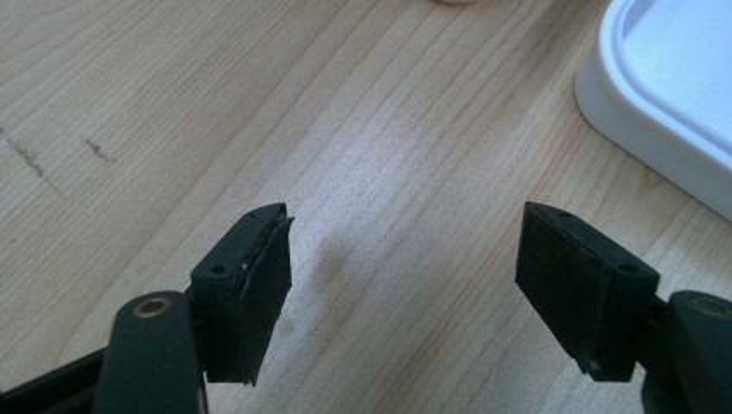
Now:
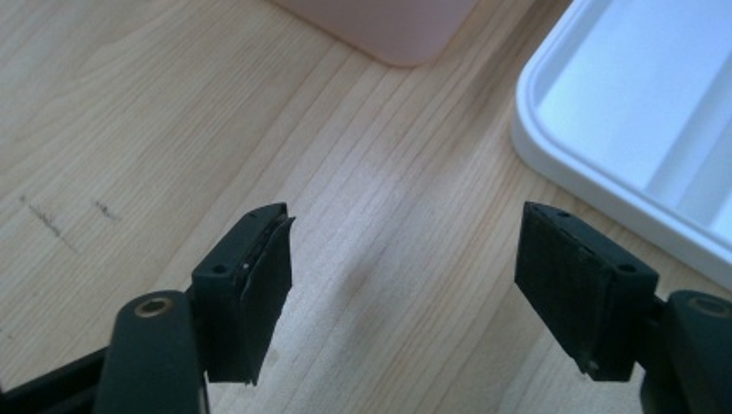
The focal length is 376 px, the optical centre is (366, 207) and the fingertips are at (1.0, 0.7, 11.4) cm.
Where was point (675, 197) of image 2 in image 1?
out of view
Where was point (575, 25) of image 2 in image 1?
out of view
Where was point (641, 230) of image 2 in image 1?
[723, 205]
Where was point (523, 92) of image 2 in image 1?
[611, 22]
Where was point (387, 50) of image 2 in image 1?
out of view
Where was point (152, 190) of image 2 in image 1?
[153, 129]
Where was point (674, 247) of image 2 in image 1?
out of view
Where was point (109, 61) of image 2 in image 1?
out of view
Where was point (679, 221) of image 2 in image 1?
out of view
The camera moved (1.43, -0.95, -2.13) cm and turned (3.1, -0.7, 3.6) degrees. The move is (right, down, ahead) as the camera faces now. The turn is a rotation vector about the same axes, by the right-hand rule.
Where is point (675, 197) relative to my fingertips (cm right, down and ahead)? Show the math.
In image 1: out of view, so can't triangulate
Estimated depth: about 15.0 cm
Right of the camera: about 12.5 cm
Down from the camera: about -0.4 cm
Offset = (right, down, depth) - fingertips = (12.5, -0.4, 15.0) - (1.0, 0.7, 11.4) = (11.5, -1.1, 3.6) cm
If I closed now, would that point be between the fingertips? no
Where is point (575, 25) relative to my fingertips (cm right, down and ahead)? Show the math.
In image 1: out of view, so can't triangulate
Estimated depth: about 14.5 cm
Right of the camera: about 8.2 cm
Down from the camera: about -7.1 cm
Offset = (right, down, depth) - fingertips = (8.2, -7.1, 14.5) - (1.0, 0.7, 11.4) = (7.2, -7.8, 3.1) cm
If I closed now, would that point be between the fingertips? no
